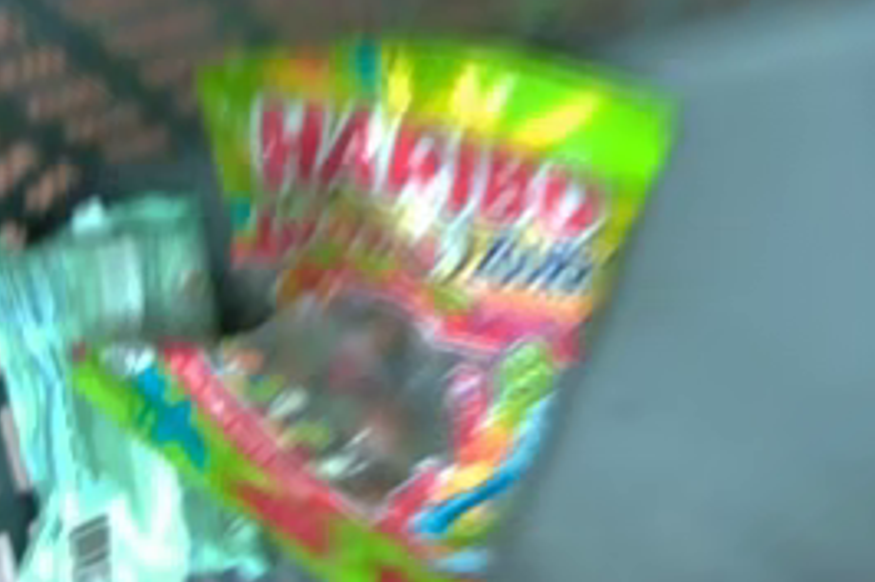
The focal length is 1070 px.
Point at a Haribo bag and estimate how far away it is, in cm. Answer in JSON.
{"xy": [432, 166], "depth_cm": 30.2}
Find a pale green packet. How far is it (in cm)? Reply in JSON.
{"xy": [133, 531], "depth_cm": 30.1}
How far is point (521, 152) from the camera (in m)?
0.304
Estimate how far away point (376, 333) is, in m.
0.312
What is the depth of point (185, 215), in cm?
33.1
